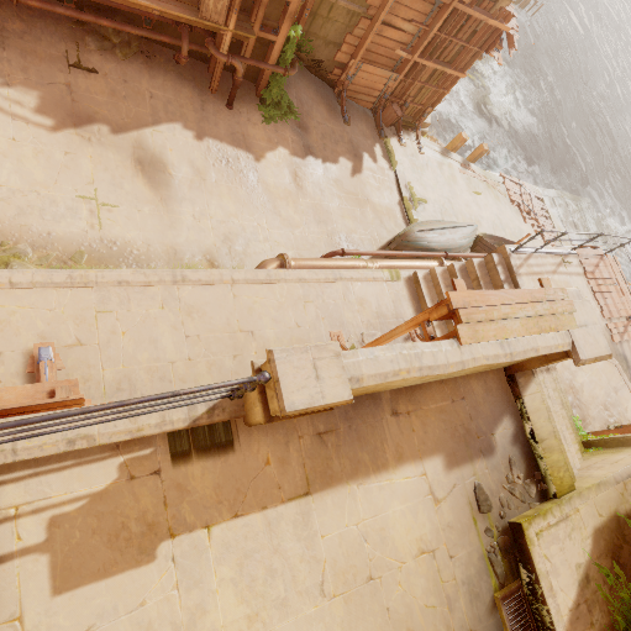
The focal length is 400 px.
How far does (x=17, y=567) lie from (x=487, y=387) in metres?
5.62

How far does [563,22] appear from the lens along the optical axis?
44.2 m

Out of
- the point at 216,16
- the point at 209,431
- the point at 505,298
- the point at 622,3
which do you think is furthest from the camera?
the point at 622,3

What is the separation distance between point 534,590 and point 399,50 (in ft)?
51.1

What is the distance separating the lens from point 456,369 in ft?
13.2

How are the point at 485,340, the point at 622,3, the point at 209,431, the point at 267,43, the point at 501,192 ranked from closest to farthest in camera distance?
1. the point at 209,431
2. the point at 485,340
3. the point at 267,43
4. the point at 501,192
5. the point at 622,3

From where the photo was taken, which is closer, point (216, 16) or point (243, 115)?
point (216, 16)

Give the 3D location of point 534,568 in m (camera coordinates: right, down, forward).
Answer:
(2.73, 3.17, 4.68)

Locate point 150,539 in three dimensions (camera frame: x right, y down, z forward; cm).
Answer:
(-140, 190, 322)

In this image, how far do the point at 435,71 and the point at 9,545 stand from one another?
18239 mm

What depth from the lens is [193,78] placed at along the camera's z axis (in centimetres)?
1101

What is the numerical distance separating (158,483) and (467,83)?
31.9m

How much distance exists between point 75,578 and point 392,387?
3454 millimetres

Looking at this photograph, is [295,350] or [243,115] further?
[243,115]

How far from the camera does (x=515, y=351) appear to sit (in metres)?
4.52

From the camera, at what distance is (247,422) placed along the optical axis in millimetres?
3851

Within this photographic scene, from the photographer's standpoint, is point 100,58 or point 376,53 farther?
point 376,53

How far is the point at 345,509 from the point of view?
407 centimetres

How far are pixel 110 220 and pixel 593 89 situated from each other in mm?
50266

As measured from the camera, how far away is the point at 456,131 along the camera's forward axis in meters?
25.6

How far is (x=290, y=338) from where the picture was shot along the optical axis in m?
8.54

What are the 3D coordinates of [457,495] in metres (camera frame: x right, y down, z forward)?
(1.78, 2.28, 4.78)

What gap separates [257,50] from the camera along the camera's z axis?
11.2 metres
